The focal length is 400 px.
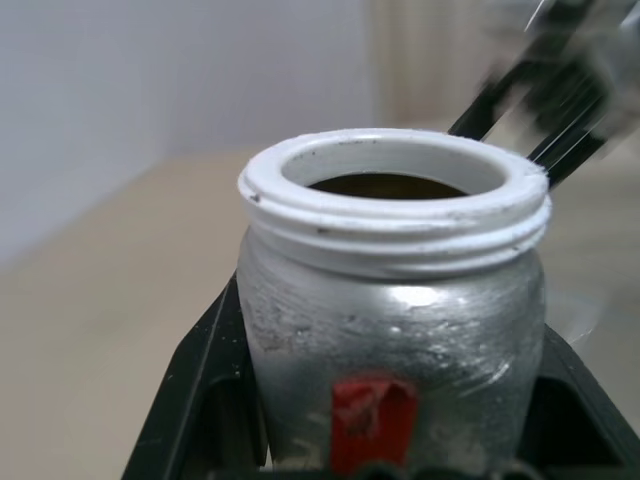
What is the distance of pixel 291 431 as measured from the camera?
0.199 feet

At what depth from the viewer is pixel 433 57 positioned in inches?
34.50

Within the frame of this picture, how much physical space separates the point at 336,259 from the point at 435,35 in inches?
37.72

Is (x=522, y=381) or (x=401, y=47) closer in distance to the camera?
(x=522, y=381)

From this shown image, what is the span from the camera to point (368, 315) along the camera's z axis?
53 millimetres

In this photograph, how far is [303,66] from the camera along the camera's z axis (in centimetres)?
84.5

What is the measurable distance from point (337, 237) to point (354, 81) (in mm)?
903

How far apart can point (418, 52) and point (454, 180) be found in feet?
3.03

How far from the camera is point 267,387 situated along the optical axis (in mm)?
60

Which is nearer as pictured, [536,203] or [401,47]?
[536,203]

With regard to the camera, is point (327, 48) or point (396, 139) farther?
point (327, 48)

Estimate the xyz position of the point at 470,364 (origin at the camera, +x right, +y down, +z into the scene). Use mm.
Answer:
(21, 17, 54)

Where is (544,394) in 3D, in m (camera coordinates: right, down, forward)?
(0.036, 0.025, 0.063)

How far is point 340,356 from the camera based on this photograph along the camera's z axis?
54 mm

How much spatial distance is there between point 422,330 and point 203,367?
0.03 meters

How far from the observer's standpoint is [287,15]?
0.81 m

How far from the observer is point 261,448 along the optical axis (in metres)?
0.07

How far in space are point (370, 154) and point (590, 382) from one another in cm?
5.1

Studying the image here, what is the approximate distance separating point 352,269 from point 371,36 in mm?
919

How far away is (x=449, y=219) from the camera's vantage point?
0.05 metres

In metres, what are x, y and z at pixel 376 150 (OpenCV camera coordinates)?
(0.010, -0.016, 0.069)
